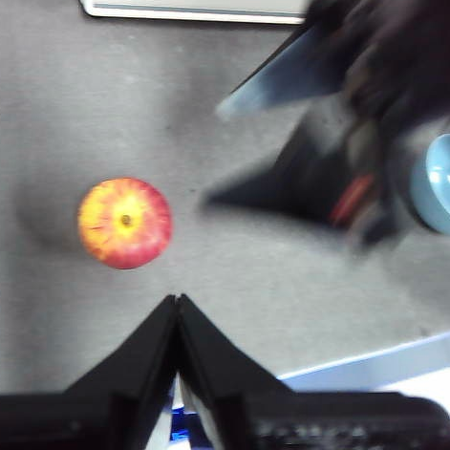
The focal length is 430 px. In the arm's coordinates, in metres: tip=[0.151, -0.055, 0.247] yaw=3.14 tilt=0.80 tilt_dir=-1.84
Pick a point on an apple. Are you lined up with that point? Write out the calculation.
Apple: pixel (123, 215)
Going straight down, the gripper lands at: (96, 380)
Error right in the picture ≈ 0.004 m
Error up in the picture ≈ 0.108 m
Picture right, in the arm's axes = (cos(yaw), sin(yaw)) = (cos(3.14), sin(3.14)) = (-1.000, 0.002)
Picture up, in the arm's axes = (-sin(yaw), cos(yaw)) = (-0.002, -1.000)
Move = error right × picture right + error up × picture up = 0.004 × (-1.000, 0.002) + 0.108 × (-0.002, -1.000) = (-0.004, -0.108) m
Goal = tip + move = (0.151, -0.055) + (-0.004, -0.108) = (0.147, -0.163) m
Length of the move = √((-0.004)² + (-0.108)²) = 0.108 m
Lined up (within 0.02 m)? 0.108 ≥ 0.02, so no
